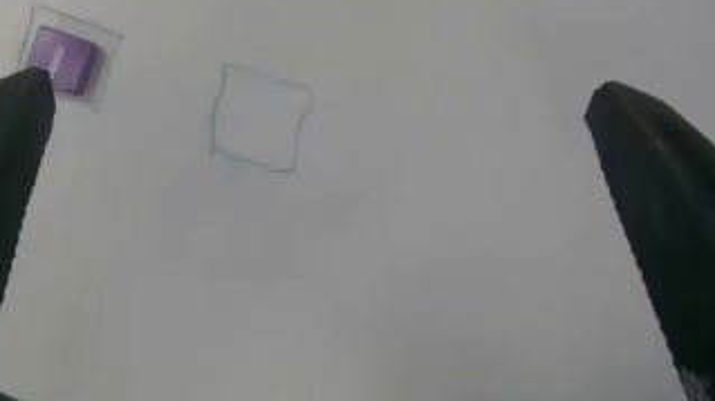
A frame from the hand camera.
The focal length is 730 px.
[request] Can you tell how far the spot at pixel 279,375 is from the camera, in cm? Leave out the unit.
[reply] 40.1
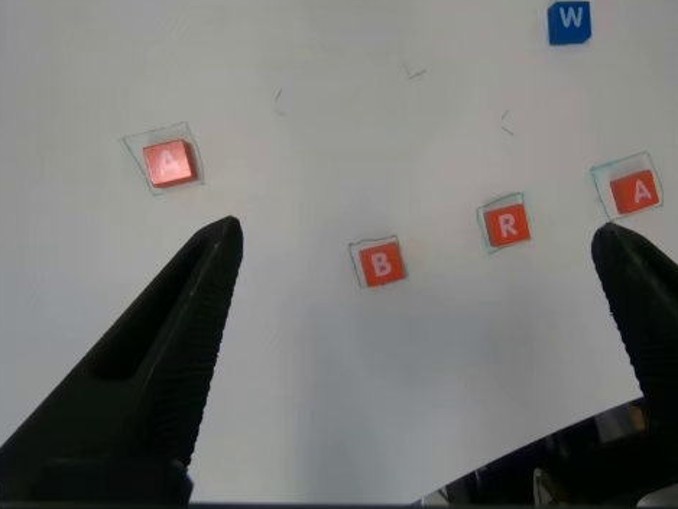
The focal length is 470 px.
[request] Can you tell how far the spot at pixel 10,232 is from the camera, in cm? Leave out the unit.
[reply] 36.8
